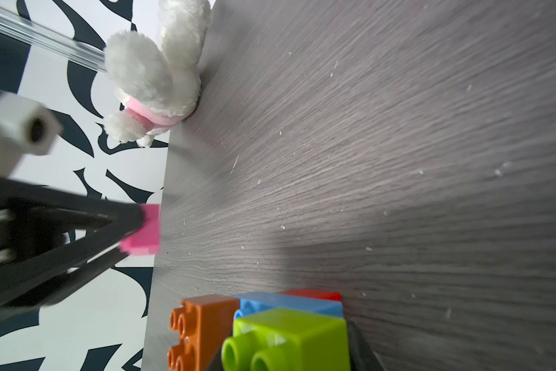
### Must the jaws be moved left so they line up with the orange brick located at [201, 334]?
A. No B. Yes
B

